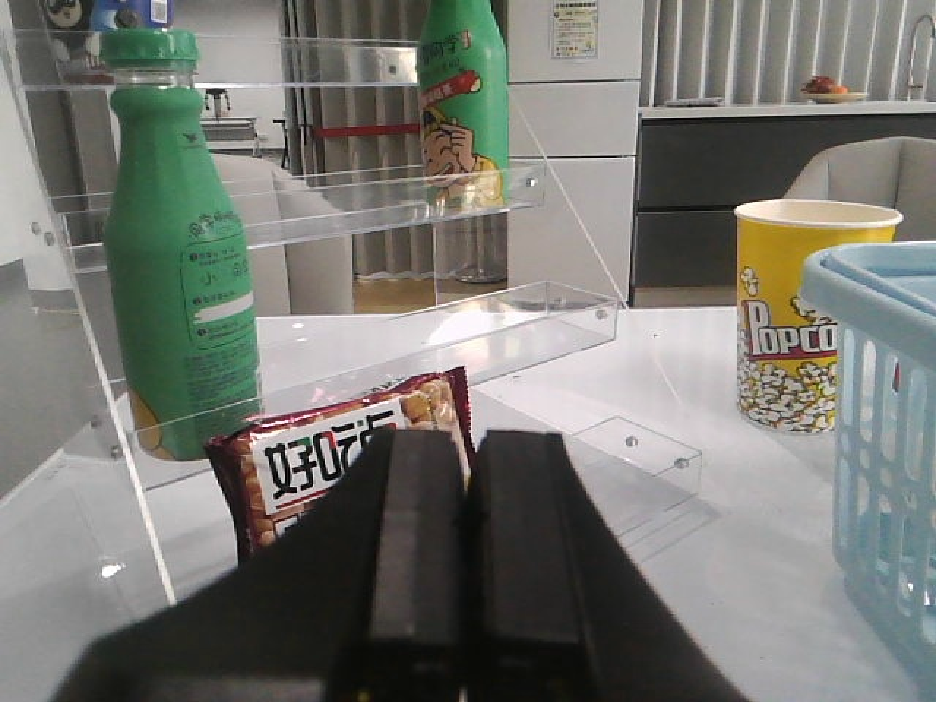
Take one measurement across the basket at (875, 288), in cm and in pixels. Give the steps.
Actual span ≈ 20.0 cm
Opposite edges: (867, 244), (867, 617)
Span in the image = 617 - 244 = 373 px
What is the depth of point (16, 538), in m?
0.480
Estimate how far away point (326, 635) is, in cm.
6.5
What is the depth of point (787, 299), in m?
0.558
